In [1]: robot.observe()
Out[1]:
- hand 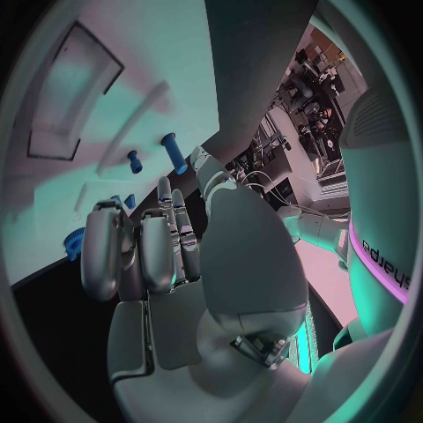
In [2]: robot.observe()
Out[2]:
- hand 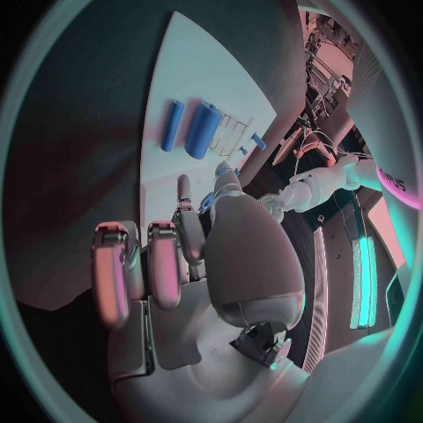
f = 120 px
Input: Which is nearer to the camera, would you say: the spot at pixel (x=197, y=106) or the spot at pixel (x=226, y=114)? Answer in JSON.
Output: {"result": "spot at pixel (x=197, y=106)"}
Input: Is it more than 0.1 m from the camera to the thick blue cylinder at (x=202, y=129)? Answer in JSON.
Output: {"result": true}
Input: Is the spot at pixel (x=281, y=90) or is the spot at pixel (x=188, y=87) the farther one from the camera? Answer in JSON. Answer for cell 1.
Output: {"result": "spot at pixel (x=281, y=90)"}
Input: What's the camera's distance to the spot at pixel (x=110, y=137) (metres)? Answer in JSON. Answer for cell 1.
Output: {"result_m": 0.082}
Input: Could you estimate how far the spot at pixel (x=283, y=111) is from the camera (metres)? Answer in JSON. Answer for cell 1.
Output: {"result_m": 2.094}
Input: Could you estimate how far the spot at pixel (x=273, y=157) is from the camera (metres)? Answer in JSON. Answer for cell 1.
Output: {"result_m": 1.294}
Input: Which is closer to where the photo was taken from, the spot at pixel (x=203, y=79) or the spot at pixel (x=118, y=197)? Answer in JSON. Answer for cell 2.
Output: {"result": "spot at pixel (x=203, y=79)"}
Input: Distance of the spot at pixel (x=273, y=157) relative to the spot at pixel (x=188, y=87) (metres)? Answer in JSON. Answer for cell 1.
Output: {"result_m": 1.524}
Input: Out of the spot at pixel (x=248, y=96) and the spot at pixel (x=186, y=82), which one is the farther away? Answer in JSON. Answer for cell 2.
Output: {"result": "spot at pixel (x=248, y=96)"}
